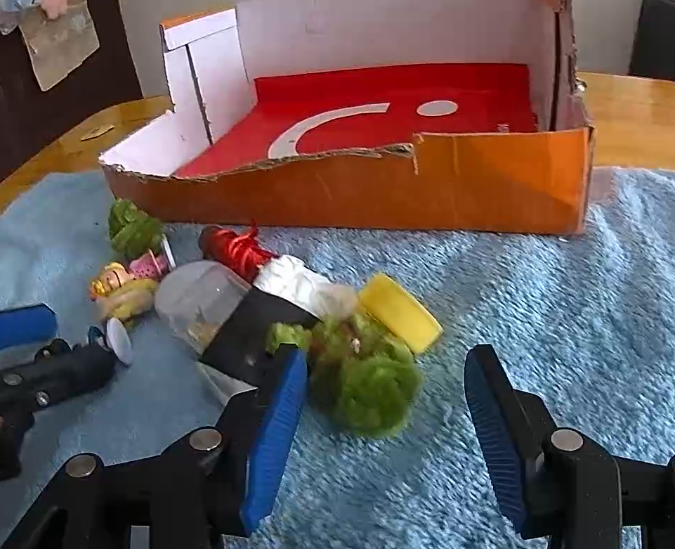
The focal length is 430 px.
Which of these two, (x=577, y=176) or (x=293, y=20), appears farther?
(x=293, y=20)

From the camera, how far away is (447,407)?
132mm

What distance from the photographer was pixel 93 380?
15.4 cm

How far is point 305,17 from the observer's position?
341mm

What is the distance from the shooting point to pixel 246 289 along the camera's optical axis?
16.9 centimetres

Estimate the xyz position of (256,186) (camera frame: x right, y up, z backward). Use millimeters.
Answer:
(-39, 41, -200)

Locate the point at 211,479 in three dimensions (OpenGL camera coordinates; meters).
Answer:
(-0.023, -0.036, -0.069)

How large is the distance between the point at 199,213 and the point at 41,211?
21.8 cm

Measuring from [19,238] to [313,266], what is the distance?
11.06 inches

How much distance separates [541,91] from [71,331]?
1.170 feet

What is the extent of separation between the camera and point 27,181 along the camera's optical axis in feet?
1.44

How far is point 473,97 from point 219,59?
0.23 m

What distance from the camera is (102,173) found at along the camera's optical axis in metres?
0.35

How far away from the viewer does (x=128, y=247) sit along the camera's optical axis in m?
0.22

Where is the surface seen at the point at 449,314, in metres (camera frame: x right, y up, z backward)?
(0.042, -0.016, -0.162)

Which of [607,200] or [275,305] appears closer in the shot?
[275,305]

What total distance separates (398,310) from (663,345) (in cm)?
10.0

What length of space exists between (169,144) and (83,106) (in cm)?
137.2

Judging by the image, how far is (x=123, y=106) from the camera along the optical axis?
0.60 metres

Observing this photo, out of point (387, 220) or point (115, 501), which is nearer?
point (115, 501)

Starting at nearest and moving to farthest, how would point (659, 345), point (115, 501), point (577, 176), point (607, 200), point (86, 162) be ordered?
point (115, 501) < point (659, 345) < point (577, 176) < point (607, 200) < point (86, 162)

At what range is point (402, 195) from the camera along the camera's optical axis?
0.19 metres

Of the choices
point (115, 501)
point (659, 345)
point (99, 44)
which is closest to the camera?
point (115, 501)
